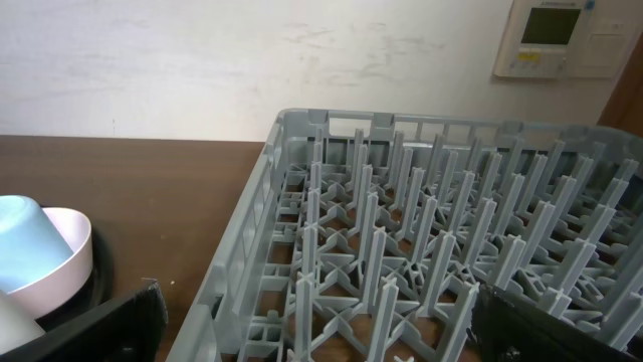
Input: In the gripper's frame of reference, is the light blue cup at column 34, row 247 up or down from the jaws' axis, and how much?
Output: down 0.087 m
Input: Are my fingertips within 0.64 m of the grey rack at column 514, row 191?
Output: yes
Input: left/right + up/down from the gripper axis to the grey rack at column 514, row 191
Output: right 0.219 m / down 0.092 m
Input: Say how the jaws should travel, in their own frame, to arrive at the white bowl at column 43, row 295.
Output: left 0.223 m / down 0.122 m / forward 0.125 m
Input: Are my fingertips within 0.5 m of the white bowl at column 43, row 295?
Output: yes
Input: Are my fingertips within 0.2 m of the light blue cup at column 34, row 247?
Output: no
